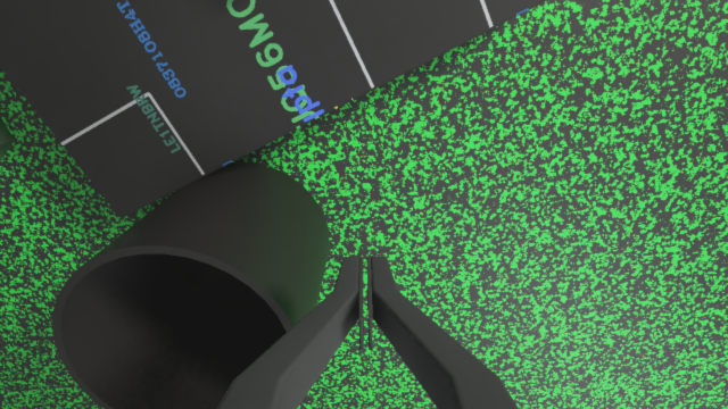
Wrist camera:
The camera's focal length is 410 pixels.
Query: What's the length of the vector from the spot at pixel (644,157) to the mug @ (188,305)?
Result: around 9.8 inches
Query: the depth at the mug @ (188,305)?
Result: around 8.7 inches
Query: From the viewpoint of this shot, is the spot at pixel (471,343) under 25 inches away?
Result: yes
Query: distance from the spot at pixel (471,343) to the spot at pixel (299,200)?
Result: around 5.6 inches
